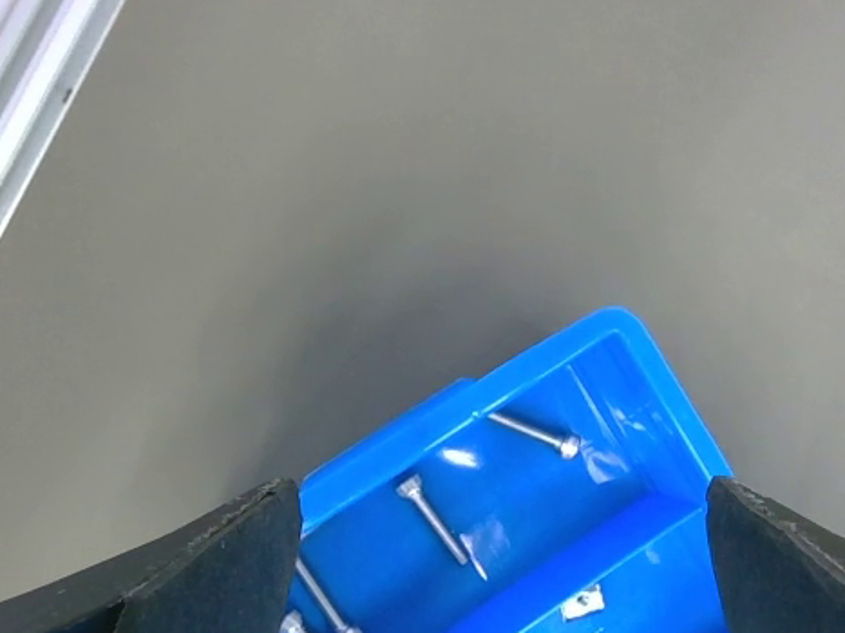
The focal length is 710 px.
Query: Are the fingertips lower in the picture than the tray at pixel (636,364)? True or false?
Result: True.
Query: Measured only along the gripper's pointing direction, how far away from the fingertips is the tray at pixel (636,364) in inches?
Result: ~3.9 inches.
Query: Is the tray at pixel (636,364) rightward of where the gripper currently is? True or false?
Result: True.
